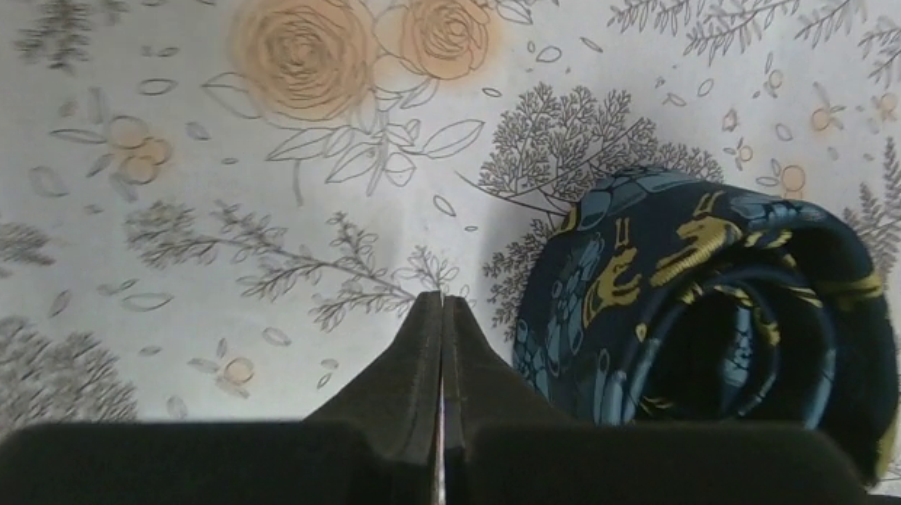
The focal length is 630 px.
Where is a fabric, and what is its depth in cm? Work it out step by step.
Pixel: (731, 257)
Endpoints: (531, 274), (894, 353)
Apparent size = sqrt((894 - 531)^2 + (353 - 274)^2) = 371 px
Physical size ≈ 10.3 cm
Depth = focal length * physical size / apparent size = 630 * 10.3 / 371 = 17.5 cm
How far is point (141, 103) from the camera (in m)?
0.160
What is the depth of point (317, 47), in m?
0.171
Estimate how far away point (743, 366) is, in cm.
18.3
